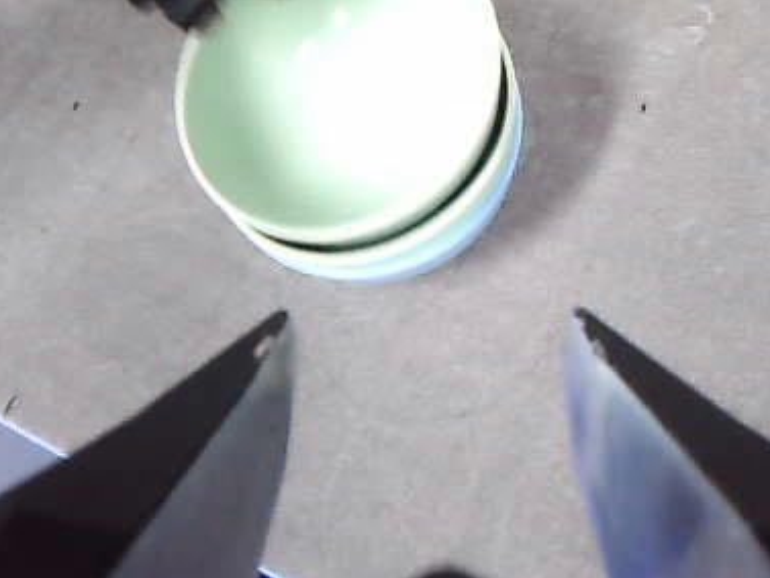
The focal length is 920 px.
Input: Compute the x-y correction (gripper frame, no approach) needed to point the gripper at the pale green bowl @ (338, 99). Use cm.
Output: 3.9 cm left, 4.5 cm down
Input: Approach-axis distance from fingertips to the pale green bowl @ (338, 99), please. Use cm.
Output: 25.4 cm
